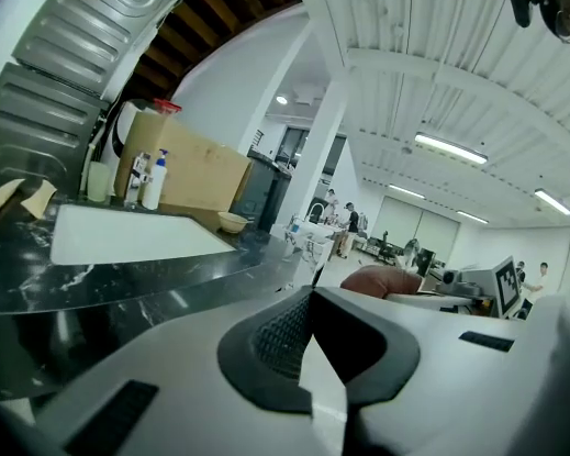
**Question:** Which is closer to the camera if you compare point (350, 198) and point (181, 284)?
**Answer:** point (181, 284)

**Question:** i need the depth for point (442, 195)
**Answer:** 3.17 meters

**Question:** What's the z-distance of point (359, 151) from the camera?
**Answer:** 3.58 meters

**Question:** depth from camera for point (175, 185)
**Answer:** 0.64 meters

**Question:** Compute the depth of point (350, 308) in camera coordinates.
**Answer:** 0.08 meters

